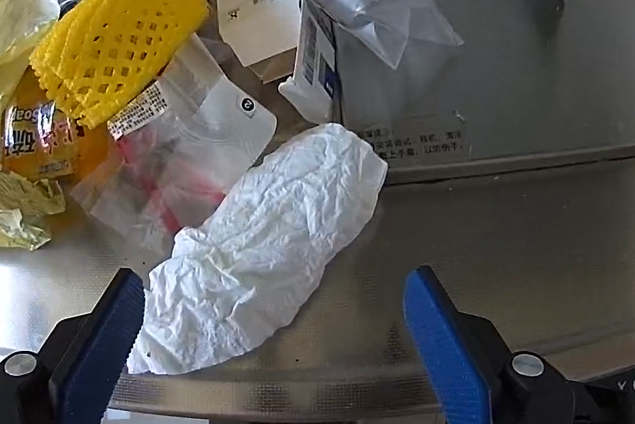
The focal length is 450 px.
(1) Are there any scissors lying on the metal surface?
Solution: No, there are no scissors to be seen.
(2) Ignore everything else; how wide is the crumpled white tissue @ (x=265, y=245), in centimeters? A rough figure will do. Return JSON.
Solution: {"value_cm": 5}
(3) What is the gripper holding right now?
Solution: Nothing, its jaws are open
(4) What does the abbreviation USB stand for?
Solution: Universal Serial Bus
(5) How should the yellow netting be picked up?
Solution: Pinch it gently, since the soft mesh squashes easily and can snag on things.
